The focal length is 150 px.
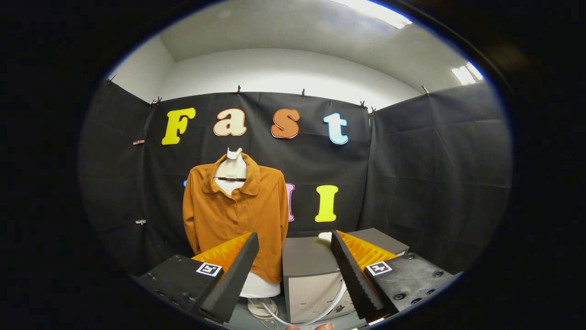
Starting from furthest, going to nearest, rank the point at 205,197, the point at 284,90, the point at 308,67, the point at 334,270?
the point at 308,67 > the point at 284,90 > the point at 205,197 > the point at 334,270

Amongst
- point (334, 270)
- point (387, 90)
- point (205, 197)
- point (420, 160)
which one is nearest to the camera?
point (334, 270)

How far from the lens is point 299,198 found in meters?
1.056

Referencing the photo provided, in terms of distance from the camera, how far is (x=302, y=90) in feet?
3.658

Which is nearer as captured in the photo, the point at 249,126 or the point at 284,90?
the point at 249,126

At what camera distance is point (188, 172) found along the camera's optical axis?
84.6cm

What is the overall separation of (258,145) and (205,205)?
23.92 inches

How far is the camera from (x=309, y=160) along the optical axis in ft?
3.567

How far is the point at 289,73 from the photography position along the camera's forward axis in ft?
3.663

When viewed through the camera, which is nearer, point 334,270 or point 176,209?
point 334,270

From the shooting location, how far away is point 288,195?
1033 mm

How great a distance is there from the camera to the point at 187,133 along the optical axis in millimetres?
849

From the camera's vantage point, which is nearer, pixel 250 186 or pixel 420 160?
pixel 250 186

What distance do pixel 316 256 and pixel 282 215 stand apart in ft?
0.809

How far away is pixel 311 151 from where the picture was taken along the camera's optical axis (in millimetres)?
1083

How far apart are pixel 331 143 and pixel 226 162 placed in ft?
2.635

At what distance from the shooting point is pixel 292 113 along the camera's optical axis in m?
1.055

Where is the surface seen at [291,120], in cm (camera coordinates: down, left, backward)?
(-42.6, 4.2, -105.0)

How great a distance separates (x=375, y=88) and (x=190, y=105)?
6.413 feet

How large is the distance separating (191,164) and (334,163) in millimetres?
1059

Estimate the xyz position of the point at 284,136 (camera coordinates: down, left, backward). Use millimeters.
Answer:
(-283, 89, -1036)

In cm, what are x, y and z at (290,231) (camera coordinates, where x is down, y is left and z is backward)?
(51.2, 4.9, -103.3)

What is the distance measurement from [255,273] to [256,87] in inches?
55.88
